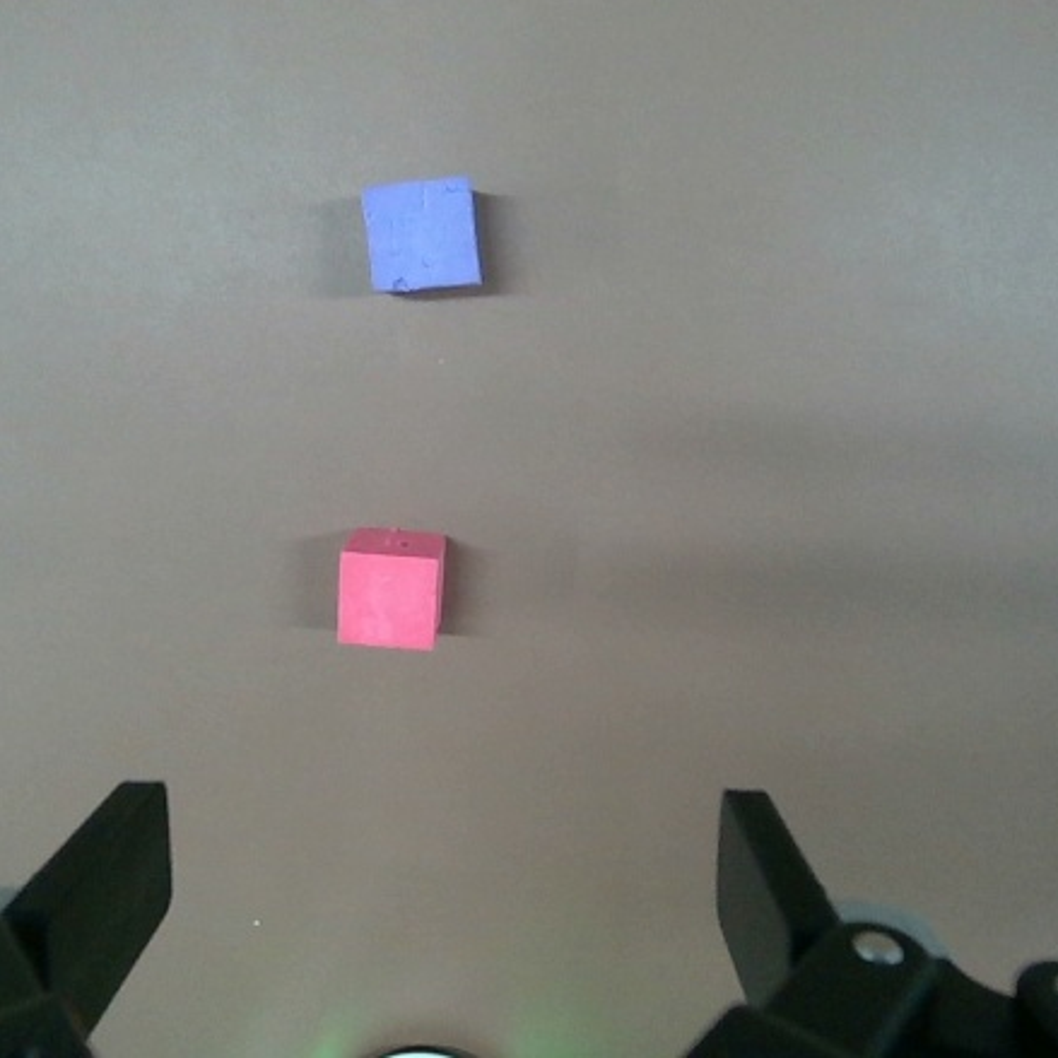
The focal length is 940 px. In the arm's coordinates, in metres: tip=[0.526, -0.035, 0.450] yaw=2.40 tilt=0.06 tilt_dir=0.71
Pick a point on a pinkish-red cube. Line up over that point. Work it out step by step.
Pinkish-red cube: pixel (391, 569)
Spot straight below the gripper: (494, 479)
Error right in the image: about -0.062 m
Error up in the image: about -0.046 m
Image right, in the arm's axes = (cos(yaw), sin(yaw)) = (cos(2.40), sin(2.40)) = (-0.737, 0.675)
Image up, in the arm's axes = (-sin(yaw), cos(yaw)) = (-0.675, -0.737)
Move = error right * image right + error up * image up = -0.062 * (-0.737, 0.675) + (-0.046) * (-0.675, -0.737) = (0.077, -0.008) m
Target = tip + move = (0.526, -0.035) + (0.077, -0.008) = (0.603, -0.043) m
Distance to move = sqrt(0.077^2 + (-0.008)^2) = 0.077 m
Lined up before the move (within 0.02 m)? 0.077 >= 0.02, so no
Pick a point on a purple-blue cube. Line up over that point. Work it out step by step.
Purple-blue cube: pixel (425, 249)
Spot straight below the gripper: (494, 479)
Error right in the image: about -0.035 m
Error up in the image: about 0.142 m
Image right, in the arm's axes = (cos(yaw), sin(yaw)) = (cos(2.40), sin(2.40)) = (-0.737, 0.675)
Image up, in the arm's axes = (-sin(yaw), cos(yaw)) = (-0.675, -0.737)
Move = error right * image right + error up * image up = -0.035 * (-0.737, 0.675) + 0.142 * (-0.675, -0.737) = (-0.070, -0.128) m
Target = tip + move = (0.526, -0.035) + (-0.070, -0.128) = (0.456, -0.163) m
Distance to move = sqrt((-0.070)^2 + (-0.128)^2) = 0.146 m
Lined up before the move (within 0.02 m)? 0.146 >= 0.02, so no
